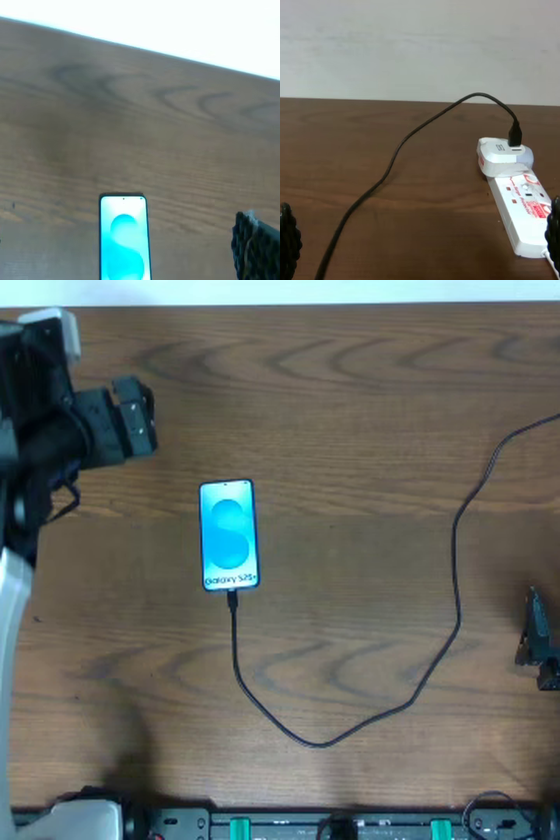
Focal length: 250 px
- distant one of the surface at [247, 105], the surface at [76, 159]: the surface at [247, 105]
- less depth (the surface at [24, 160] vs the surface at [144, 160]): the surface at [24, 160]
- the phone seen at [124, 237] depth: 37 cm
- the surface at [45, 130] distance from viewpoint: 39 cm
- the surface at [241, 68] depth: 58 cm
